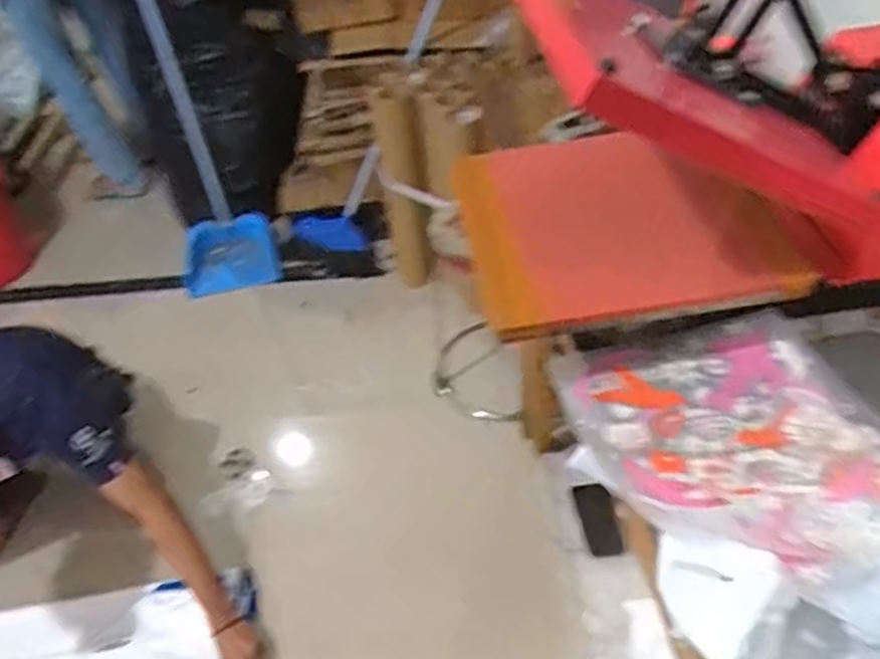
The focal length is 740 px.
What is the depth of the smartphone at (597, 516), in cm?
148.7
